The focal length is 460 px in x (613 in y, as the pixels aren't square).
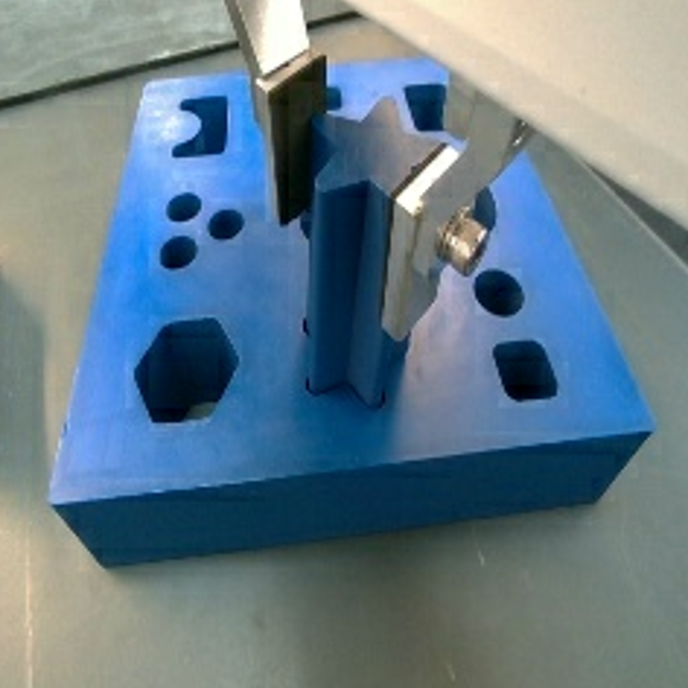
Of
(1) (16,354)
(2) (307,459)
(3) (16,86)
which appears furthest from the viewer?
(3) (16,86)

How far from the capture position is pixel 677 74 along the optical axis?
0.191 ft

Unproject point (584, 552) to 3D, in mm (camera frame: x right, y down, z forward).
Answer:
(106, 69, 204)

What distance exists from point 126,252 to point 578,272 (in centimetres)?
21.8

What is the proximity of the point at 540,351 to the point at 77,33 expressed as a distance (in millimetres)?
417

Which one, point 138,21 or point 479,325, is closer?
point 479,325

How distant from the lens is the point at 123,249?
220 mm

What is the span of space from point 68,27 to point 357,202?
388 millimetres

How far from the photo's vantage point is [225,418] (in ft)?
0.577

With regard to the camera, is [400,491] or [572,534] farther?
[572,534]

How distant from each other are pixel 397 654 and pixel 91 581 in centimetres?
13.3

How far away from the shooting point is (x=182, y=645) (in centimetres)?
18.3

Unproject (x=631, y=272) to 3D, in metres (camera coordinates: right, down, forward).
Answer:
(0.179, -0.033, 0.288)

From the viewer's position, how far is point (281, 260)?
8.56 inches

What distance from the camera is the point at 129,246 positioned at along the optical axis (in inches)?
8.70

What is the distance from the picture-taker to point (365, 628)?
0.618ft

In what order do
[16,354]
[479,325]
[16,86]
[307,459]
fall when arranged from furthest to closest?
[16,86] → [16,354] → [479,325] → [307,459]

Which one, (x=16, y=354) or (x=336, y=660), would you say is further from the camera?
(x=16, y=354)

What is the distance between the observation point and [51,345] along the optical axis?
0.833ft

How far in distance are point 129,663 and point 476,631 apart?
5.56 inches

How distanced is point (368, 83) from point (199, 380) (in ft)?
0.600

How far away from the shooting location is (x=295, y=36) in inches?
5.22

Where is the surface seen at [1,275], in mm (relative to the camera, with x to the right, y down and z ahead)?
(-219, -33, 280)
